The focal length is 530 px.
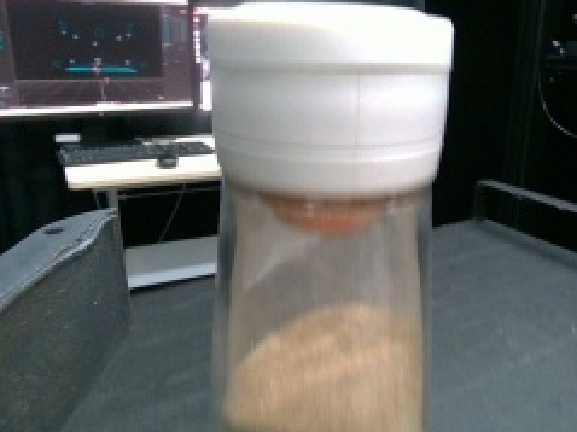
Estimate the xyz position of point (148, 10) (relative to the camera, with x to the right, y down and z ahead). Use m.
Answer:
(-0.411, -0.608, 1.563)

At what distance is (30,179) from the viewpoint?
170.8 cm

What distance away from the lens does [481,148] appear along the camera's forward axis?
4.935ft

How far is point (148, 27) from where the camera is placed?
1572 mm

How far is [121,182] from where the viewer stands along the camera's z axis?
48.35 inches

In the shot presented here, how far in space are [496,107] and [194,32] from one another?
940 mm

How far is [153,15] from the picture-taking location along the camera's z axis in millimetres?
1572

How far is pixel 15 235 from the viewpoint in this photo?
1731 mm

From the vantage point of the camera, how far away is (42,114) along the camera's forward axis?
1483mm

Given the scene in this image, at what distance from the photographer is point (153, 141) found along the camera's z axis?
5.294ft

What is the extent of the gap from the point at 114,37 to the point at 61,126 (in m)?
0.326

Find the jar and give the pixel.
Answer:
[324, 259]

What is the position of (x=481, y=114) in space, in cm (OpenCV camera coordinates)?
(56.4, -29.6, 148.3)
